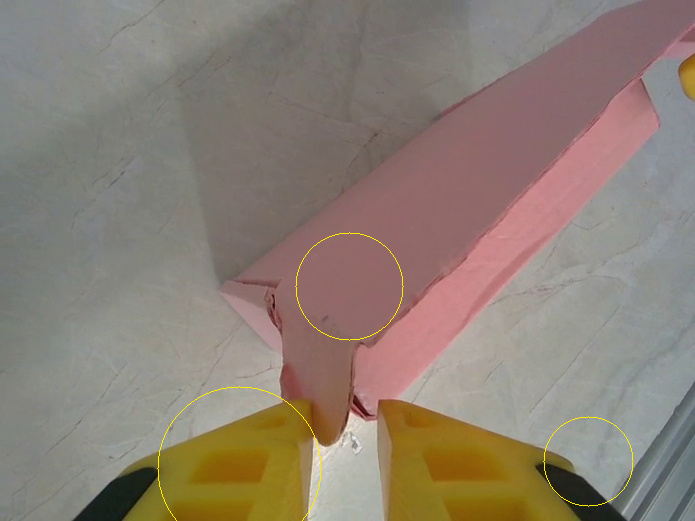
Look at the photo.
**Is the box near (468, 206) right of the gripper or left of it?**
right

